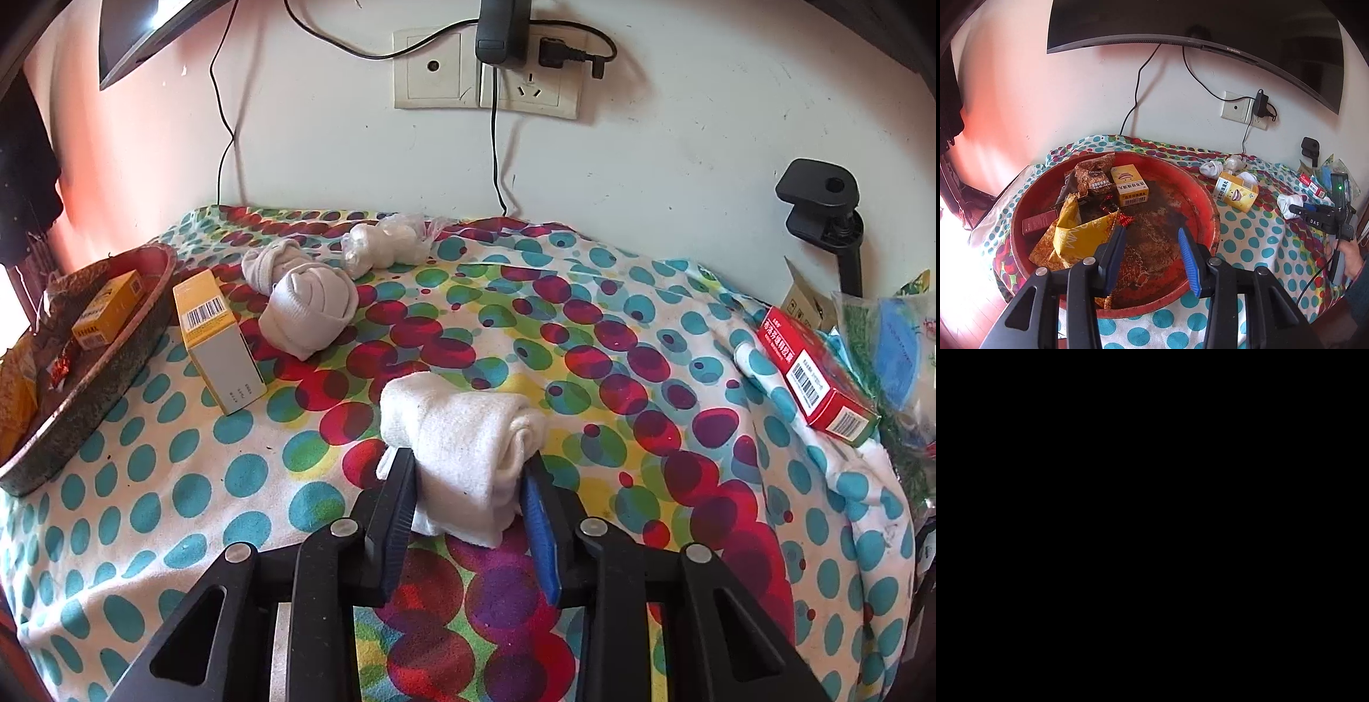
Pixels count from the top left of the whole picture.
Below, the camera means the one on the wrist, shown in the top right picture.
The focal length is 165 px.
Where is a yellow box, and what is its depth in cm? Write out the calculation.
Location: (1128, 184)
Endpoints: (1116, 188), (1144, 180)
Apparent size = √((1144 - 1116)² + (188 - 180)²) = 29 px
Actual size ≈ 5.2 cm
Distance = focal length · actual size / apparent size = 165 · 5.2 / 29 = 29.6 cm
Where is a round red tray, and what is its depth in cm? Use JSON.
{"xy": [1208, 203], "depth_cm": 25.5}
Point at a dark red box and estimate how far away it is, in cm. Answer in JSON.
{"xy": [1038, 221], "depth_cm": 19.8}
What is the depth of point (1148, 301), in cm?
16.0
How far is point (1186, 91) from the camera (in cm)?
41.1
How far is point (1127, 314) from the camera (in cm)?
11.8
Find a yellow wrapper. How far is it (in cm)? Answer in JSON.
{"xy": [1080, 236], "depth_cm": 15.5}
